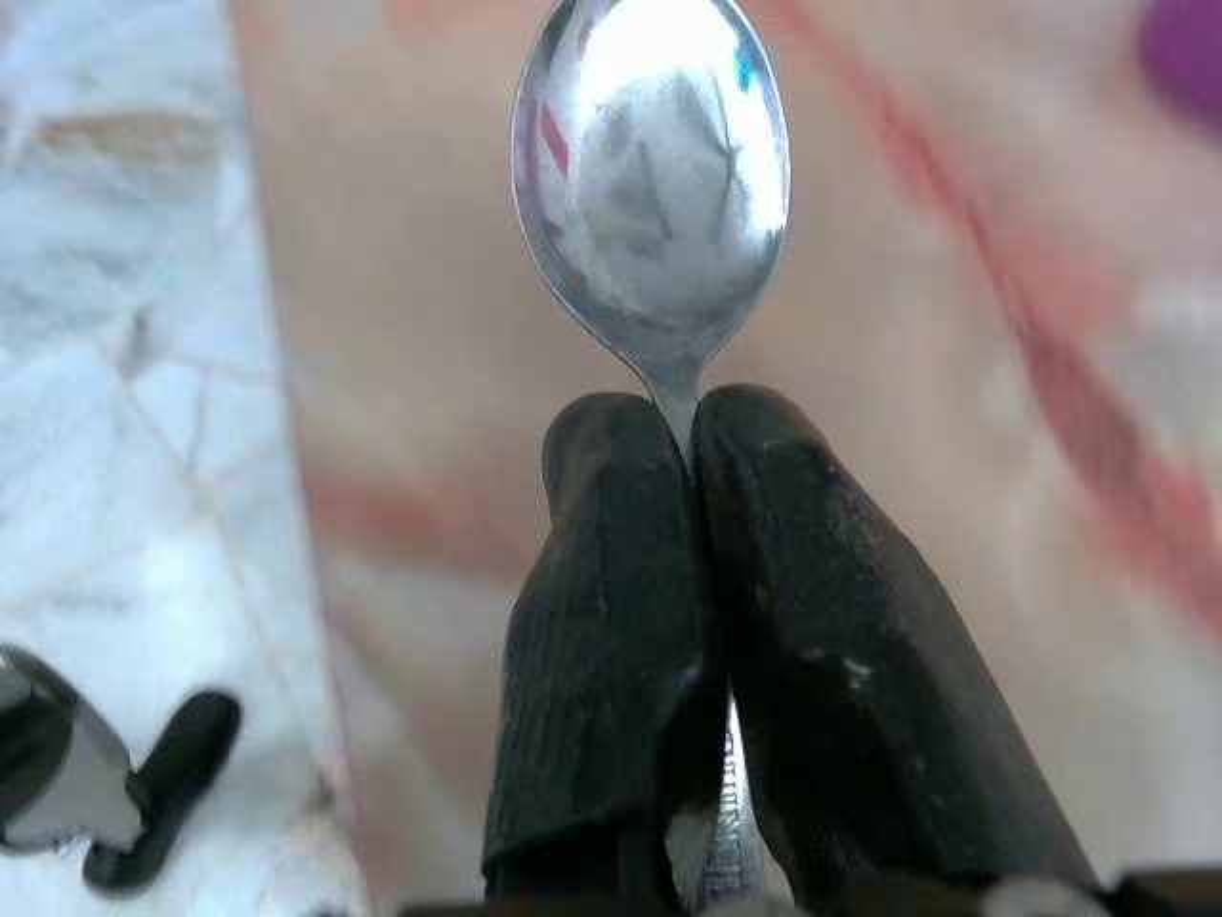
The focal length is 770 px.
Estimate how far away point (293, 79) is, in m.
0.18
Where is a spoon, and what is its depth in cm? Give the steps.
Pixel: (650, 176)
Opposite edges: (522, 231), (783, 231)
Size in the image = 783 - 522 = 261 px
Actual size ~ 3.8 cm
Depth = focal length * actual size / size in the image = 770 * 3.8 / 261 = 11.2 cm
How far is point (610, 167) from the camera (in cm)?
10.5
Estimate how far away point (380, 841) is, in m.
0.11
